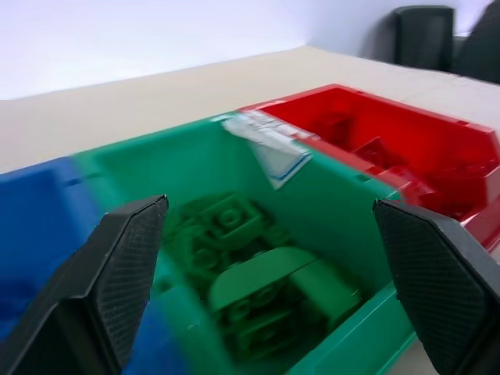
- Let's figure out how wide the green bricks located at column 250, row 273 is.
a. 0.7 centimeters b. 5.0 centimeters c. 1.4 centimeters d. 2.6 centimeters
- b.
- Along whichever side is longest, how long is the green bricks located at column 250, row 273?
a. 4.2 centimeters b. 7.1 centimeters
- b.
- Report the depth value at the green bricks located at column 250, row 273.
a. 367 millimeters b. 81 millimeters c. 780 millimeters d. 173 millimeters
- d.
